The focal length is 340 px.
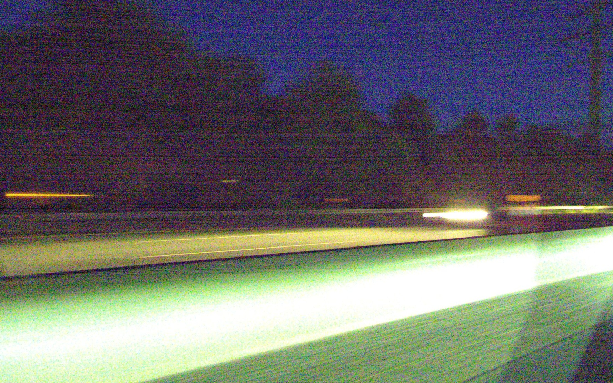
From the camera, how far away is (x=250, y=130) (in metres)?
26.6

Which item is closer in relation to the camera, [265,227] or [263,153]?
[265,227]

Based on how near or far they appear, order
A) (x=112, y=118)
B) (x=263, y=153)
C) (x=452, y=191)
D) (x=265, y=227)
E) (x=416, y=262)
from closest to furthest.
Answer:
(x=416, y=262) → (x=265, y=227) → (x=112, y=118) → (x=263, y=153) → (x=452, y=191)

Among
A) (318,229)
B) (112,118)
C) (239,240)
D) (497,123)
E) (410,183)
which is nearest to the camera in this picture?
(239,240)

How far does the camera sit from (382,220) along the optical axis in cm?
2284

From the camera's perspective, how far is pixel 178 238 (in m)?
12.2

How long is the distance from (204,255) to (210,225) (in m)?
10.7

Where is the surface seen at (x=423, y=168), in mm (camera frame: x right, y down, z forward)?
(13742, -2595, 39568)

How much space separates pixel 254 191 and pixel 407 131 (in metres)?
23.1

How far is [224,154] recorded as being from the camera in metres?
24.3

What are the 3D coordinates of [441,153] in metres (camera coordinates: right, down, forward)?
(16.15, -4.41, 40.32)

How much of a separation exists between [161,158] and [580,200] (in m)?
55.9

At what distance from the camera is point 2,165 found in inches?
729

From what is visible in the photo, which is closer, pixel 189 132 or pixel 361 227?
pixel 361 227

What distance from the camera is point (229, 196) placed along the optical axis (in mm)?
22353

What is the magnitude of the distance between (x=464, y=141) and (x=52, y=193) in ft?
179

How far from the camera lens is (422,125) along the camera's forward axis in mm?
40266

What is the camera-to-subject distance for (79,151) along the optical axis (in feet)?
70.1

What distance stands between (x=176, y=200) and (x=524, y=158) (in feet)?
163

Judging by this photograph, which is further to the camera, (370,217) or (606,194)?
(606,194)

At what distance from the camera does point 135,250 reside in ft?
30.4

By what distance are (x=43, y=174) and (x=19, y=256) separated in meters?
14.3

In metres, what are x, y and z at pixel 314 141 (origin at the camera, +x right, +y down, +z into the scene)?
(0.59, -3.62, 25.72)
